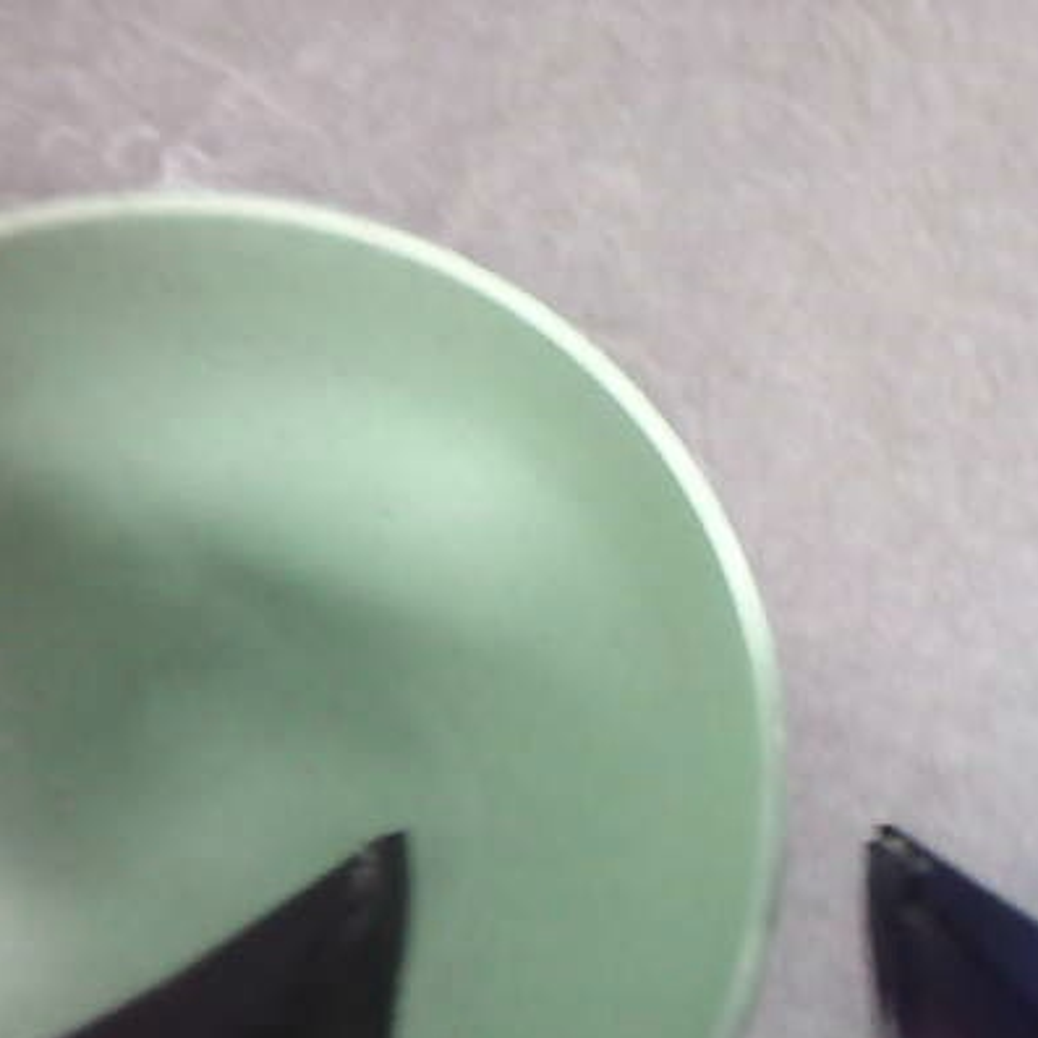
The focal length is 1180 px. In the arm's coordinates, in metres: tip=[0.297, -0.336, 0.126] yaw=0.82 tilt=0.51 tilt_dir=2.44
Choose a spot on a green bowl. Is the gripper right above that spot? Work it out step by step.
Green bowl: pixel (234, 542)
Where the gripper would land: (647, 856)
Offset right in the image ≈ -0.075 m
Offset up in the image ≈ 0.055 m
Image right, in the arm's axes = (cos(yaw), sin(yaw)) = (cos(0.82), sin(0.82)) = (0.682, 0.731)
Image up, in the arm's axes = (-sin(yaw), cos(yaw)) = (-0.731, 0.682)
Move = offset right × image right + offset up × image up = -0.075 × (0.682, 0.731) + 0.055 × (-0.731, 0.682) = (-0.091, -0.017) m
New position = tip + move = (0.297, -0.336) + (-0.091, -0.017) = (0.206, -0.353) m
Distance to move = √((-0.091)² + (-0.017)²) = 0.093 m
Lined up (within 0.02 m)? 0.093 ≥ 0.02, so no
